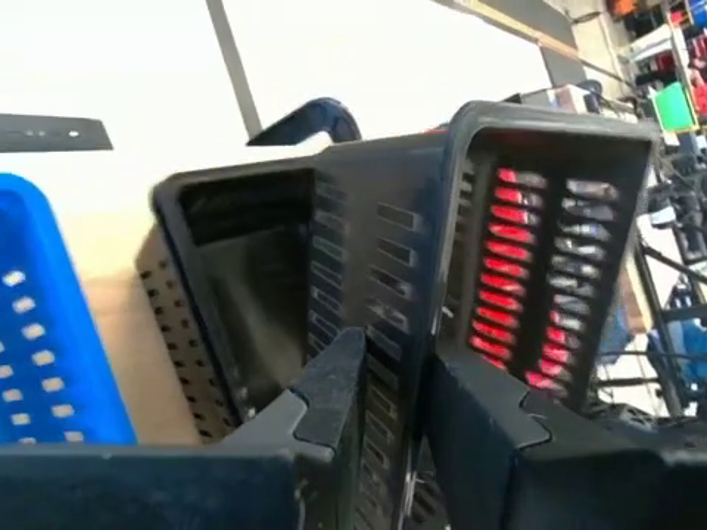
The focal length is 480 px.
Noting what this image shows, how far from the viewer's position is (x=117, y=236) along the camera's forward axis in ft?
0.594

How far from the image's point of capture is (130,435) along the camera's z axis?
0.110 m

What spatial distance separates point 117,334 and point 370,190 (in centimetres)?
12.1

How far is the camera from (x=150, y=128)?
127.3 centimetres

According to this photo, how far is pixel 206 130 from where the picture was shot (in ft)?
4.598

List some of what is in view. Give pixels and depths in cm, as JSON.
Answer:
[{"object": "black basket", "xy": [251, 280], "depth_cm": 21.8}]

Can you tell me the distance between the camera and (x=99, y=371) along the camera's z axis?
108 mm

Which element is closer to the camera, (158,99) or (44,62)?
(44,62)

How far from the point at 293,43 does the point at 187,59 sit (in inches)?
18.54

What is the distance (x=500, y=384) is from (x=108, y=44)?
1.469 meters

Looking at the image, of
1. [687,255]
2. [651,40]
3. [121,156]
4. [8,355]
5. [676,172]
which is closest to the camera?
[8,355]

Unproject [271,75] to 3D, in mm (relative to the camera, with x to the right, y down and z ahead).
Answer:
(-277, -641, 1622)

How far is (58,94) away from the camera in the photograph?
112.6 cm

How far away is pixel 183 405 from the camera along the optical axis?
184 mm

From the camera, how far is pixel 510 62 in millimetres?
3254

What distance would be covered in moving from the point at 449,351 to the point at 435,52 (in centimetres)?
268.4

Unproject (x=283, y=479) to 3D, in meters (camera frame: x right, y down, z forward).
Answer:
(-0.005, 0.015, 0.034)

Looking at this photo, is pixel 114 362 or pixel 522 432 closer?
pixel 522 432
